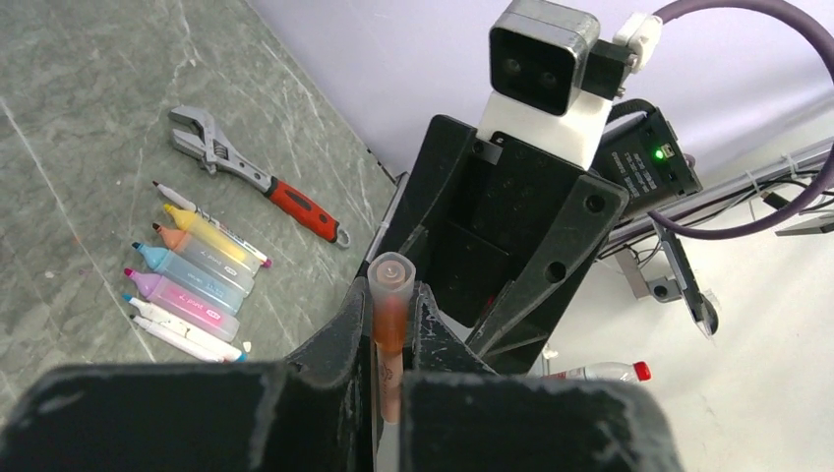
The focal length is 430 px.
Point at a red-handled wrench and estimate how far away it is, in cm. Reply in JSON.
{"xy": [207, 145], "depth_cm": 43.6}
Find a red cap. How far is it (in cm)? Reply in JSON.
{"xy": [641, 368], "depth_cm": 73.1}
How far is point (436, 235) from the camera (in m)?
0.211
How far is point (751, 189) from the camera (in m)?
0.656
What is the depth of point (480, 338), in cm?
16.7
